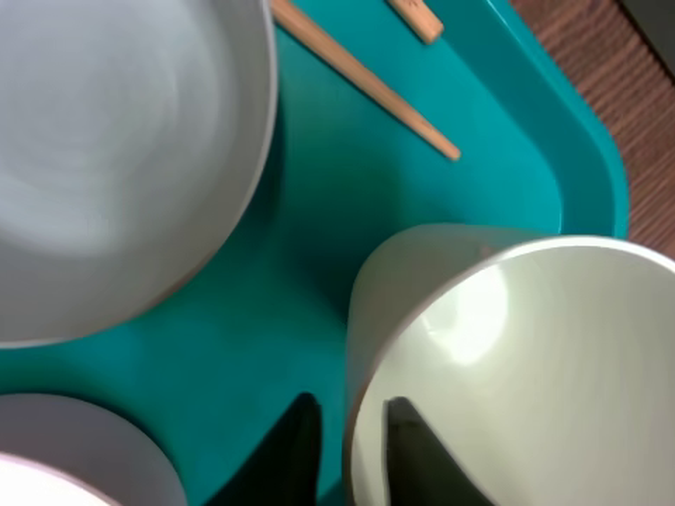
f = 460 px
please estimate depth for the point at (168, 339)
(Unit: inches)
about 6.2 in
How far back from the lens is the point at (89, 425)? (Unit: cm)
about 14.5 cm
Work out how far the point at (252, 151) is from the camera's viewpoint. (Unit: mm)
about 109 mm
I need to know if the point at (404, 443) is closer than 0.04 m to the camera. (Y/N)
N
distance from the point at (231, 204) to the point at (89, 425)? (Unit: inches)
about 3.6 in
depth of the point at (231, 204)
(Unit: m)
about 0.110 m
